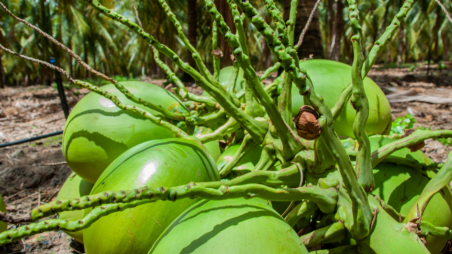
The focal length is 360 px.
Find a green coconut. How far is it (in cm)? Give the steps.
Position in the image: (111, 127)
Opposite edges: (64, 157), (168, 92)
Size in the image = √((168 - 64)² + (157 - 92)²) = 123 px
Physical size ≈ 20.0 cm
Depth = focal length · physical size / size in the image = 360 · 20.0 / 123 = 58.5 cm
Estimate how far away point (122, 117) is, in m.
0.590
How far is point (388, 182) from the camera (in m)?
0.489
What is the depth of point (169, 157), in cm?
48.3
